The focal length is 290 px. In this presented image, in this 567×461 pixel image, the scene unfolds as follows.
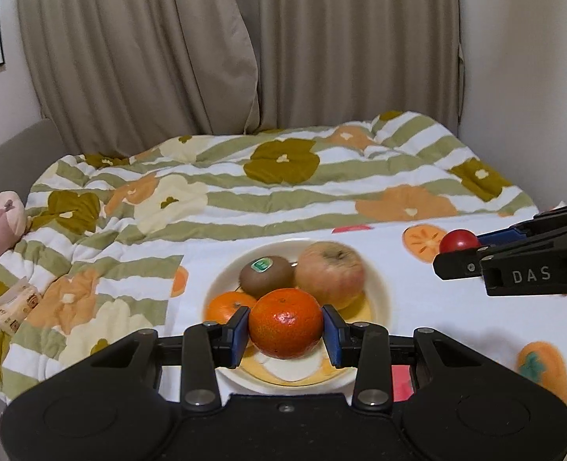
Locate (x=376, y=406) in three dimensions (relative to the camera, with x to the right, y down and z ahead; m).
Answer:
(0.021, 0.040, 0.056)

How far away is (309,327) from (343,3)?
136.6 cm

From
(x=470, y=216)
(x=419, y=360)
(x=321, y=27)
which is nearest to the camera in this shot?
(x=419, y=360)

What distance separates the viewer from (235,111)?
1151 mm

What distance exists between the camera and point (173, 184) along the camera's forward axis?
36.87 inches

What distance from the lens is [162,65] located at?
1.064m

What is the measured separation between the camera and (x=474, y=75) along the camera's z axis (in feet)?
3.397

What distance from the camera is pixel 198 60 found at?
103.0 centimetres

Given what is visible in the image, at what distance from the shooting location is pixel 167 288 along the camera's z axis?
0.620 m

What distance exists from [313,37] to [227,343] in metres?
1.338

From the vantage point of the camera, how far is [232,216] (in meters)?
0.797

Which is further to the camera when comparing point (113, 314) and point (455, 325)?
point (113, 314)

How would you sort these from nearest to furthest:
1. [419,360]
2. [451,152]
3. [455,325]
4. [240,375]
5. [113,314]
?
[419,360] → [240,375] → [455,325] → [113,314] → [451,152]

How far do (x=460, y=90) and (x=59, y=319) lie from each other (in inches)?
71.26

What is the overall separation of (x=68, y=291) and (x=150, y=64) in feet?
3.240

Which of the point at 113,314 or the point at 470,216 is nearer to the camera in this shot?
the point at 470,216

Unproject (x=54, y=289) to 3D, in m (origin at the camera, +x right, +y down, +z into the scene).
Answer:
(-0.633, 0.153, 0.613)

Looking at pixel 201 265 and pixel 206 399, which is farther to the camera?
pixel 201 265

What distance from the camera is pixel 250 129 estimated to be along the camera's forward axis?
1221 mm

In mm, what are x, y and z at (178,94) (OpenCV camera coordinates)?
(-474, -619, 1170)

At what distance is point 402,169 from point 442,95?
2.526 ft

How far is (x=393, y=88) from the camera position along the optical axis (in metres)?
1.247

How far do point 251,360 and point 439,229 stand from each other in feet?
1.062
